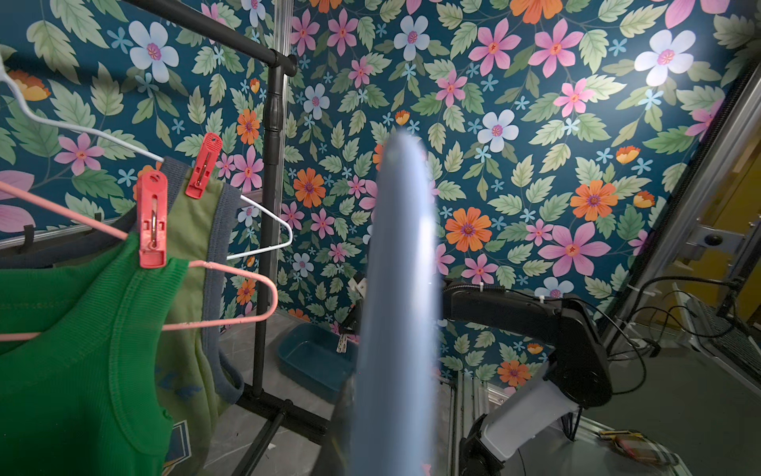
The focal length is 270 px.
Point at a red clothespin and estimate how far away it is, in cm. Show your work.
Position in the image: (212, 141)
Edges: (194, 198), (216, 134)
Apparent size = sqrt((216 - 194)**2 + (198 - 134)**2) = 68 px
Real size ~ 5.8 cm
Depth = focal length * real size / apparent size = 270 * 5.8 / 68 = 23.0 cm
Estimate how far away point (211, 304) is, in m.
0.268
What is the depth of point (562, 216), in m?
0.649
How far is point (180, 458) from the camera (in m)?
0.322
